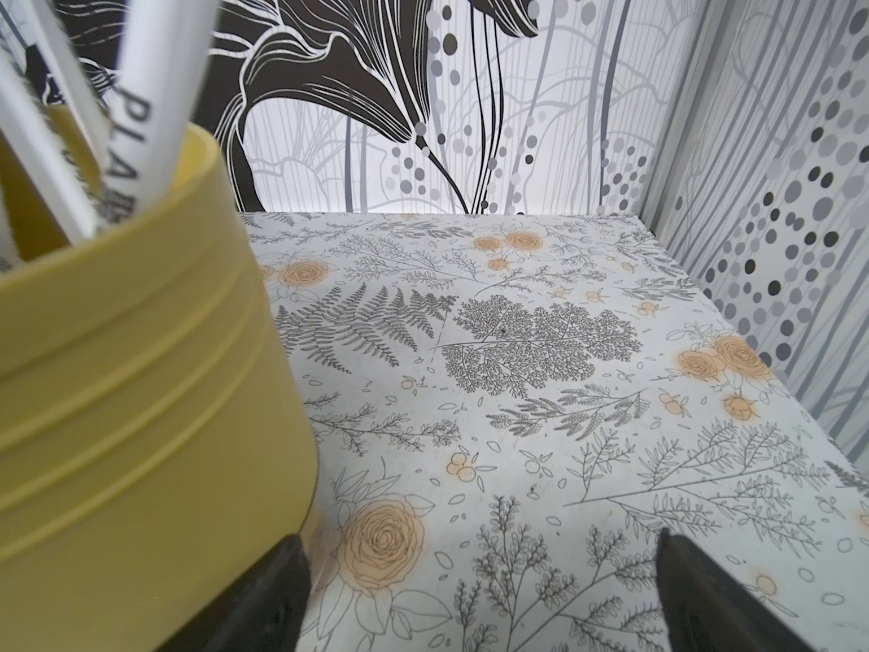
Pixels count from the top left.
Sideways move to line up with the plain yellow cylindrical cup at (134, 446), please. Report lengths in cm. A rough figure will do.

7 cm left

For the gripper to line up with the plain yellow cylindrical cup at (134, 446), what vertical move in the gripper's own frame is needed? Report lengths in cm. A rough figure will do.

4 cm up

